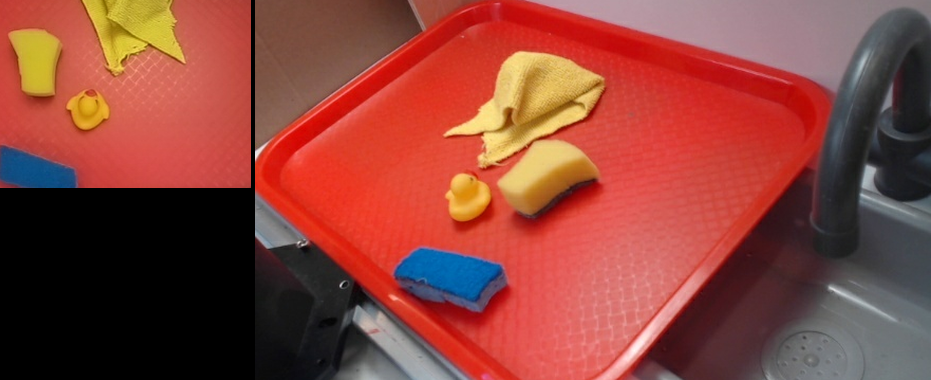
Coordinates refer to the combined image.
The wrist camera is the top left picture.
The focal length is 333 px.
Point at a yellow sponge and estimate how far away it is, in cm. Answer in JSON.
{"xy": [37, 62], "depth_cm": 27.3}
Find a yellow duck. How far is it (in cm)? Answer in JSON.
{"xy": [88, 110], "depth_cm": 27.5}
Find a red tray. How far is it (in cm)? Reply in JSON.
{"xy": [248, 161], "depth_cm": 29.1}
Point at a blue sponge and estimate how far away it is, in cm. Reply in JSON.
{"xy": [37, 171], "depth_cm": 26.9}
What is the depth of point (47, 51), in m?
0.277
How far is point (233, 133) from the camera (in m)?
0.293
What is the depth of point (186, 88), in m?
0.296
